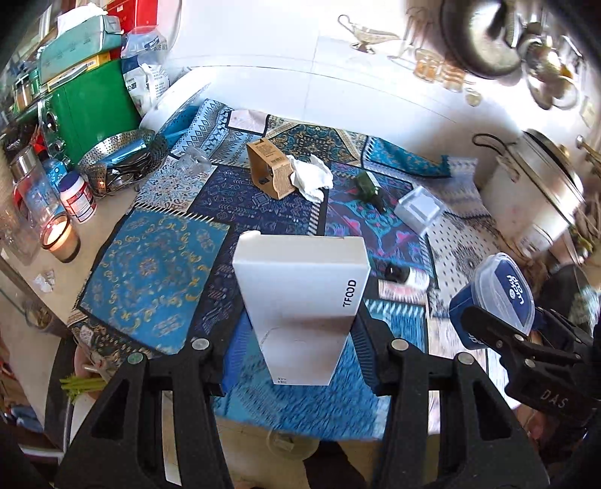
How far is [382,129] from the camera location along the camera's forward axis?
47.2 cm

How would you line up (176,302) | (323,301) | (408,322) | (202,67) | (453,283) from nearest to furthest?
(323,301) → (176,302) → (408,322) → (453,283) → (202,67)

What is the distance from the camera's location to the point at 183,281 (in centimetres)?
26.6

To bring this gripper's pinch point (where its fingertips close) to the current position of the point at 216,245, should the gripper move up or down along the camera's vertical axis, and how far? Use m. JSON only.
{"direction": "up", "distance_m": 0.030}

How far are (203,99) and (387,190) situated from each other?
19.47 inches

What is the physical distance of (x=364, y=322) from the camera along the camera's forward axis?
9.2 cm

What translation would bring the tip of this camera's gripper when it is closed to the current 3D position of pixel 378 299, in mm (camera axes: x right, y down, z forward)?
(104, 42, 162)

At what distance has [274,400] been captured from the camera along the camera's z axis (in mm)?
201

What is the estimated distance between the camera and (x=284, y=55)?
1.232 feet

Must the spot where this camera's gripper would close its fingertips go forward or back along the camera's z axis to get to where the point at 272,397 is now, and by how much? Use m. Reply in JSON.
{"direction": "forward", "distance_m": 0.072}

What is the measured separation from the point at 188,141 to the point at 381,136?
43.9cm

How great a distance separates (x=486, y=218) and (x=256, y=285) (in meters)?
0.532

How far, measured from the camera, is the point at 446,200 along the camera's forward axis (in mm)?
475

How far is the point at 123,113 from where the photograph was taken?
0.337 metres

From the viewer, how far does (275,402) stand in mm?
200

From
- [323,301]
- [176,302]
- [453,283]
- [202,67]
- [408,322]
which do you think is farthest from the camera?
[202,67]

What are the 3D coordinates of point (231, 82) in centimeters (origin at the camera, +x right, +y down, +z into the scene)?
(-16.3, -37.5, 43.1)

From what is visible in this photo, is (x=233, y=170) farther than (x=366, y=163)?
No

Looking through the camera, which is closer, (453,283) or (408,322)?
(408,322)

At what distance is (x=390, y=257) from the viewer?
0.341 metres

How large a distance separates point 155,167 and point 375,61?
477 mm

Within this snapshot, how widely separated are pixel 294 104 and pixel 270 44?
158 mm

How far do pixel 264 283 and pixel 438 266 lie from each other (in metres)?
0.358

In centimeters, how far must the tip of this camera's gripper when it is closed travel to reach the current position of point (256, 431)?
17.4

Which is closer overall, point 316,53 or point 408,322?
point 408,322

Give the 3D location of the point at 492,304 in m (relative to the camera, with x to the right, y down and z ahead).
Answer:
(0.133, 0.043, 0.115)

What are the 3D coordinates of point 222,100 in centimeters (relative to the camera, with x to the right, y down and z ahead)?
(-19.2, -34.9, 46.6)
